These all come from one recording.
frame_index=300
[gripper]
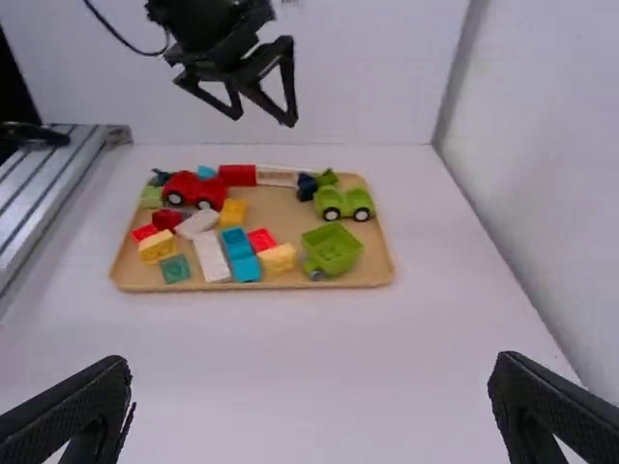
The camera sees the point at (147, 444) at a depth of 35.3 cm.
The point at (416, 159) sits 78.2 cm from the camera.
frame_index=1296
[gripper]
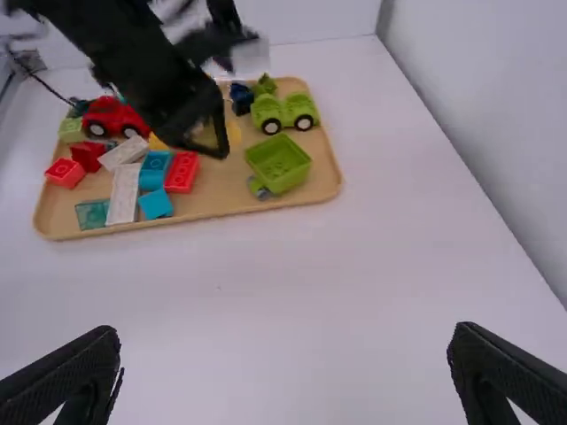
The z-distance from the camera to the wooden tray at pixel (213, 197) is 44.0 cm.
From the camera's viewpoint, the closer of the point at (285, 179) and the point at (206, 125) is the point at (206, 125).
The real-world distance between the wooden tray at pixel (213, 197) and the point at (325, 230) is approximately 14.8 cm.
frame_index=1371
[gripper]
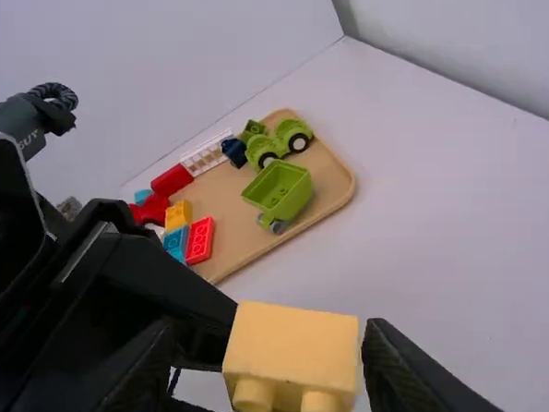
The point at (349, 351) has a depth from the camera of 8.8 cm.
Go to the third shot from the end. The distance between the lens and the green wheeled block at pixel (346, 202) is 61.0 cm.
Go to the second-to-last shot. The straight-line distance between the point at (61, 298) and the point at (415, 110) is 54.5 cm.
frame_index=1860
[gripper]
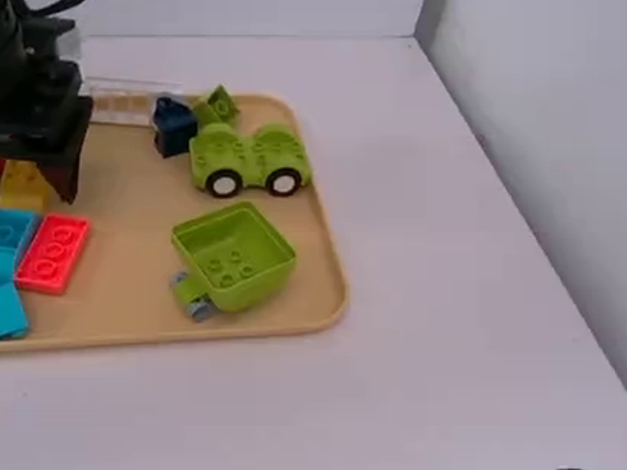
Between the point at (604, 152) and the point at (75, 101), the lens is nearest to the point at (75, 101).
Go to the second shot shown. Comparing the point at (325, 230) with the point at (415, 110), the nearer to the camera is the point at (325, 230).
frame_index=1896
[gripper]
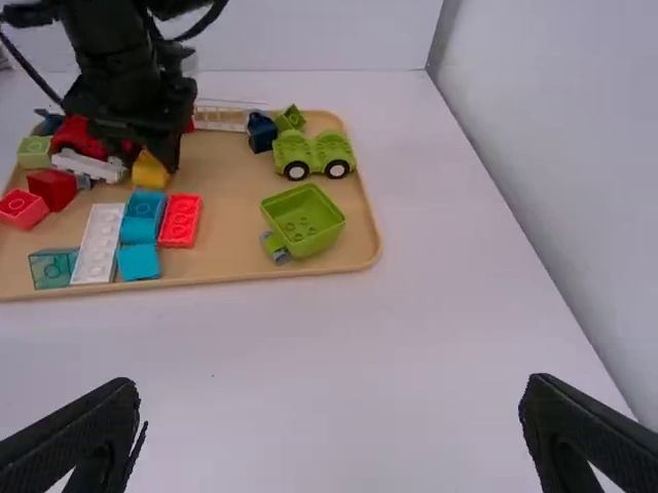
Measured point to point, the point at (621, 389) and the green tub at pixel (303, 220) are 34.2 cm apart.
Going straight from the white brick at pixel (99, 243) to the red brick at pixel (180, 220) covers 7.7 cm.
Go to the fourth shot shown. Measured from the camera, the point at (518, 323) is 44.4 cm away.
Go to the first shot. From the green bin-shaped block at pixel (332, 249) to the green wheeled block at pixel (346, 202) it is 11.4 cm.
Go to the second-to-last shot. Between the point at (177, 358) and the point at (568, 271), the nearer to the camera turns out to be the point at (177, 358).
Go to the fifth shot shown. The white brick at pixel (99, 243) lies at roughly 38.0 cm from the camera.
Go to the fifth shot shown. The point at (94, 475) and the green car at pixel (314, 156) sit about 42.7 cm from each other.
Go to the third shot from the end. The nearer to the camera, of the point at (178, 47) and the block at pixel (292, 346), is the block at pixel (292, 346).
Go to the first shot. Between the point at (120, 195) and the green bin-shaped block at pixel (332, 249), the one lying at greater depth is the point at (120, 195).
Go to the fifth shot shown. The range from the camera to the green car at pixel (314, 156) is 47.7 cm.
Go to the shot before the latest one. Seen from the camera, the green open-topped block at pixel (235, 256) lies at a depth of 41.1 cm.
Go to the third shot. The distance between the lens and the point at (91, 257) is 12.2 cm.
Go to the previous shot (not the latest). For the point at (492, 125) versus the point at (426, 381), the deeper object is the point at (492, 125).
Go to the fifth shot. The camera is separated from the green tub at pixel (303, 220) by 41.0 cm.
